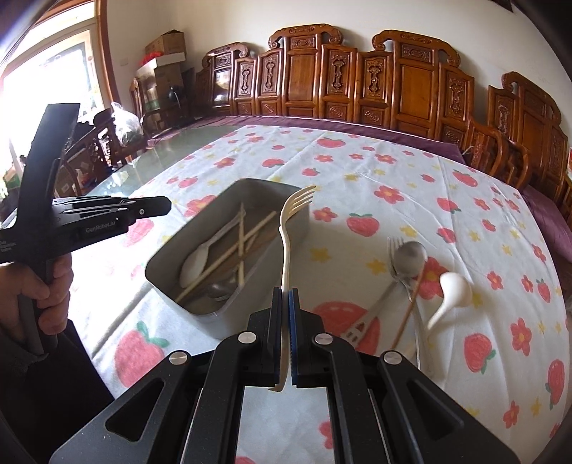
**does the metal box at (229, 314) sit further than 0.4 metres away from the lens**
No.

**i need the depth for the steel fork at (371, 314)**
0.21 metres.

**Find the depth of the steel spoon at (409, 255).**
0.24 metres.

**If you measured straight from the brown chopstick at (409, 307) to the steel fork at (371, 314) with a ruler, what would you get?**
0.05 metres.

